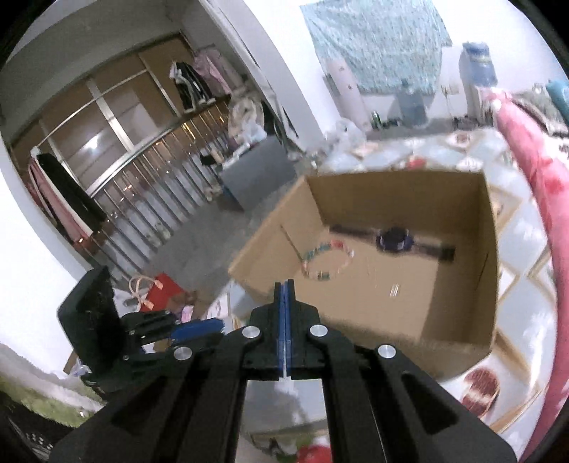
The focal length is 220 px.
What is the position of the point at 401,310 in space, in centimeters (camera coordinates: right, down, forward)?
(15.4, 9.5, 24.0)

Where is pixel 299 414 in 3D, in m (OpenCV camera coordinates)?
(0.023, 0.219, 0.203)

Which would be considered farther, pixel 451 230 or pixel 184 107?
pixel 184 107

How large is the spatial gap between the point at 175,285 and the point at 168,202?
144.8cm

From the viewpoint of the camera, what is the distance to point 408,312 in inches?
9.18

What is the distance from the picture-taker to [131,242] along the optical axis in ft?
6.878

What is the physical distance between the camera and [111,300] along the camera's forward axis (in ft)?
0.580

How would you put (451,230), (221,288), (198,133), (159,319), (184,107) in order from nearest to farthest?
1. (159,319)
2. (451,230)
3. (221,288)
4. (184,107)
5. (198,133)

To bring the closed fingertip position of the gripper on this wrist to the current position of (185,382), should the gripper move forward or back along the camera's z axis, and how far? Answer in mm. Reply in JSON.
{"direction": "back", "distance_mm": 77}

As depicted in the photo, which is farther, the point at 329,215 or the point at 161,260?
the point at 161,260

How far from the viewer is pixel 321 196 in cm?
39.6

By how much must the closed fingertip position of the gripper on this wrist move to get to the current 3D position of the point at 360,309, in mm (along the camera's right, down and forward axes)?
(106, 64, 145)

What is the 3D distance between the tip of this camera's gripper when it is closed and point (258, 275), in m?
0.198

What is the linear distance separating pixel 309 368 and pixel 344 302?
0.247m

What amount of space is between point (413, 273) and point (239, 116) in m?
2.188

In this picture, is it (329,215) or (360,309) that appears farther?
(329,215)

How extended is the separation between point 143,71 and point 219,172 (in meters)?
2.102

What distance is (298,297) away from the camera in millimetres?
343

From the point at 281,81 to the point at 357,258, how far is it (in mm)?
1873

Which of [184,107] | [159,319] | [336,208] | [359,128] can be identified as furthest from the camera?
[184,107]

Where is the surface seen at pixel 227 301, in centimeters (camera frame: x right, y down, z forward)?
(-10.8, 13.1, 41.5)

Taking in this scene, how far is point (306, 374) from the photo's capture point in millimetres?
68

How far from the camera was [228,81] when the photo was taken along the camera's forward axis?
6.653 ft

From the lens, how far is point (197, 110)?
7.216 ft

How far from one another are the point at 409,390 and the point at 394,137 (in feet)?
6.657

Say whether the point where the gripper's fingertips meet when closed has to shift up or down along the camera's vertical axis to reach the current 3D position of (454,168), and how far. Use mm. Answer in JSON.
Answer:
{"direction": "up", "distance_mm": 123}

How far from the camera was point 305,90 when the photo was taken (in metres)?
1.617
